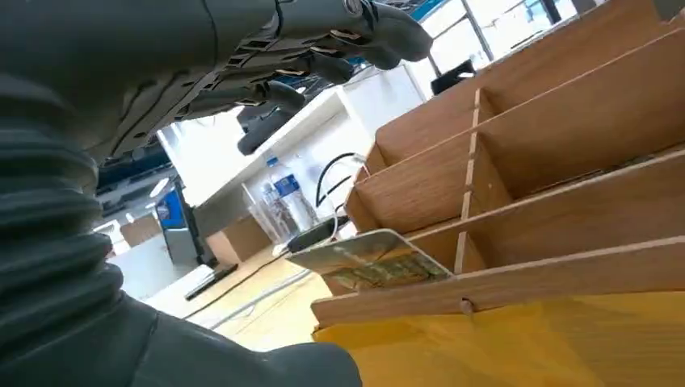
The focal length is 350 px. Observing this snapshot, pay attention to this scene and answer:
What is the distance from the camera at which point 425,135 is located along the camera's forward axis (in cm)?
25.6

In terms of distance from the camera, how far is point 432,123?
25.0 centimetres

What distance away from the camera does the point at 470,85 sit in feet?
0.74

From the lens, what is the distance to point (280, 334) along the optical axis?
37.2cm

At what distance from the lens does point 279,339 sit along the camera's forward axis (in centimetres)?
36.0

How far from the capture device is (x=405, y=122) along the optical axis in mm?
261

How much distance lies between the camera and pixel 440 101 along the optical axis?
0.785ft

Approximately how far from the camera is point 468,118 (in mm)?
233
